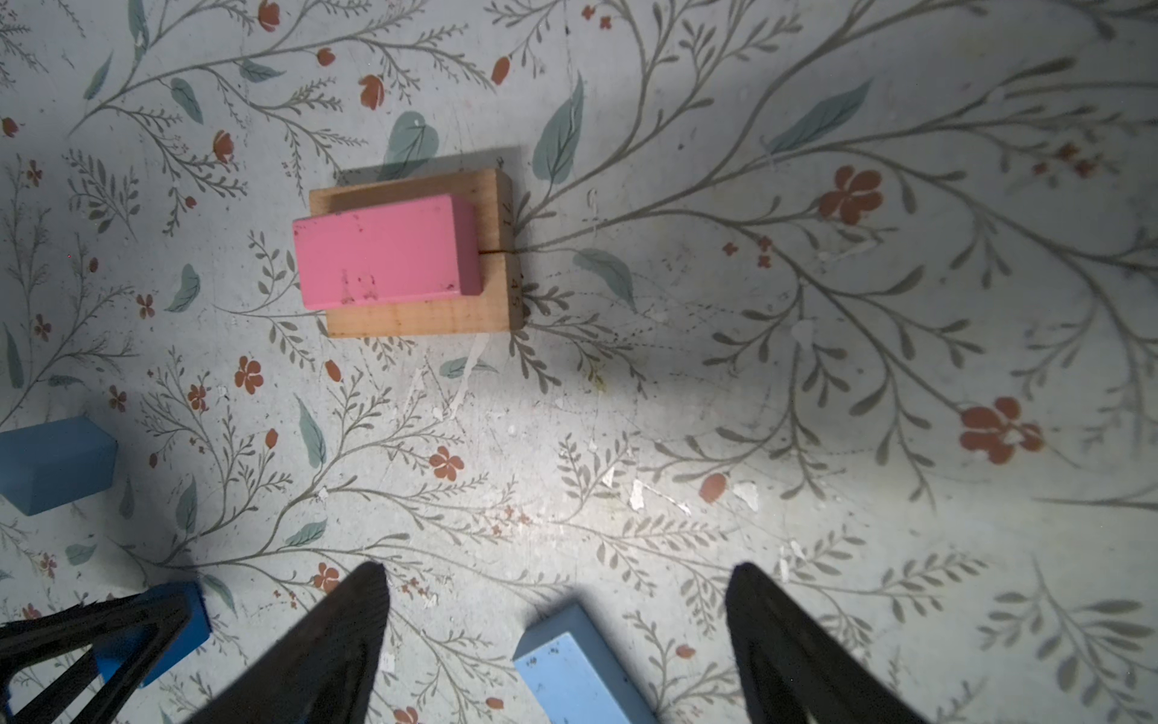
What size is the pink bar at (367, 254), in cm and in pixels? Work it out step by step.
Real size ~ 6.2 cm
Edges: (298, 262), (477, 243)
Size in pixels = sqrt((477 - 298)**2 + (262 - 243)**2) = 180 px
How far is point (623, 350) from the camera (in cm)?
14.1
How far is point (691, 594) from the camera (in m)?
0.146
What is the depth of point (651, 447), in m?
0.143
